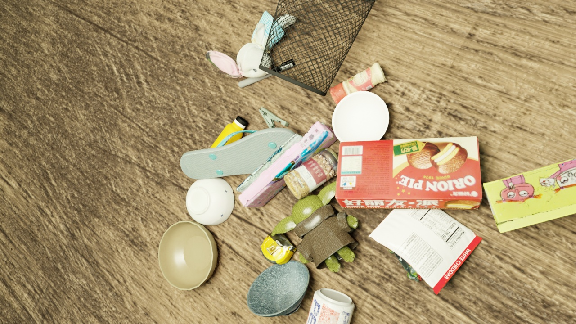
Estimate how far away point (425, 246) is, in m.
0.700
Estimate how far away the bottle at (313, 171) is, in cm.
80.6
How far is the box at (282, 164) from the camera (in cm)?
84.1
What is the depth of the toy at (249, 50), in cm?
89.7
